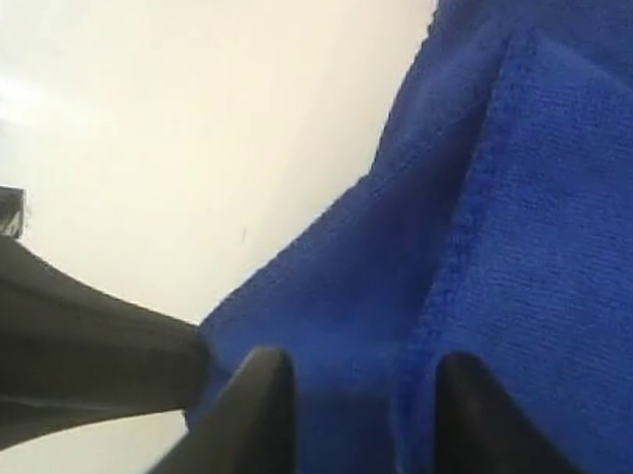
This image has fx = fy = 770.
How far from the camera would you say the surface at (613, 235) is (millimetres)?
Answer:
144 millimetres
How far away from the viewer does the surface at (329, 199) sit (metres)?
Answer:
0.265 metres
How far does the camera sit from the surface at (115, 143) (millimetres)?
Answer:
453 millimetres
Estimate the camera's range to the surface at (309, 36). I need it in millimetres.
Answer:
299 millimetres
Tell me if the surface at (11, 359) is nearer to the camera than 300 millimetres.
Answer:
Yes
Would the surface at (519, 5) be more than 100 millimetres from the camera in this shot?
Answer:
Yes
